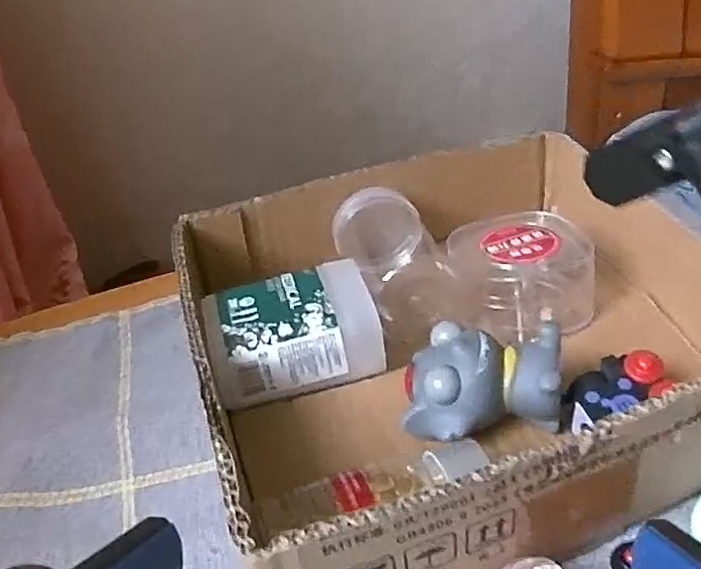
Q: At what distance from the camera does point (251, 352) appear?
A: 34.5 centimetres
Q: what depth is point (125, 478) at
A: 35.6 centimetres
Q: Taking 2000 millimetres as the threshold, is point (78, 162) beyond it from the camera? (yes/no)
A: no
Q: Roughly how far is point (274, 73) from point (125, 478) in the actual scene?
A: 69.6 centimetres
